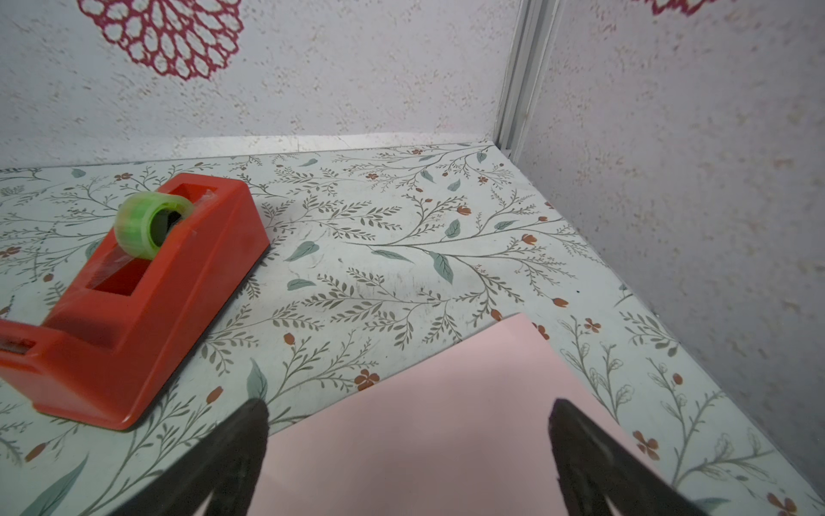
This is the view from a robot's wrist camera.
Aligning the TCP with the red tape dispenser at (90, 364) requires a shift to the left.
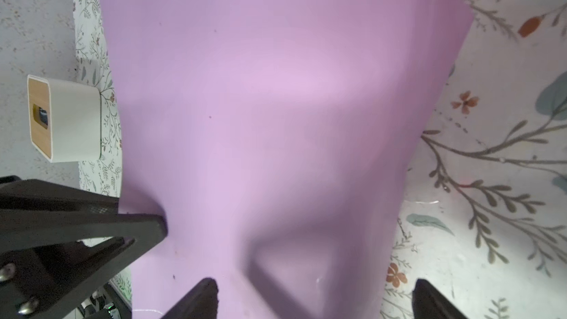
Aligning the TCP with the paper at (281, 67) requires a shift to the left.
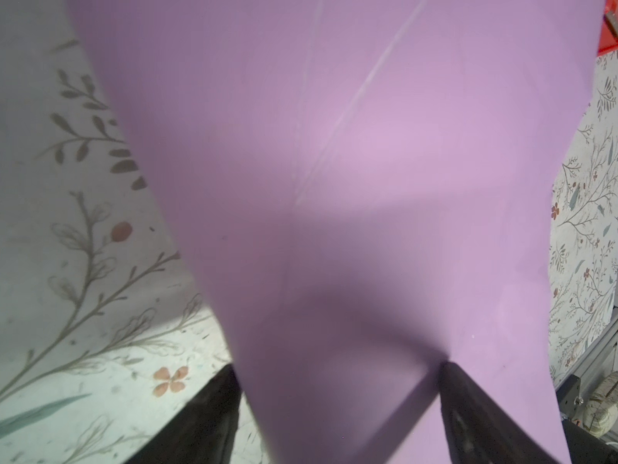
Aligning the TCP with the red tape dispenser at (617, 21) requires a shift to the right.
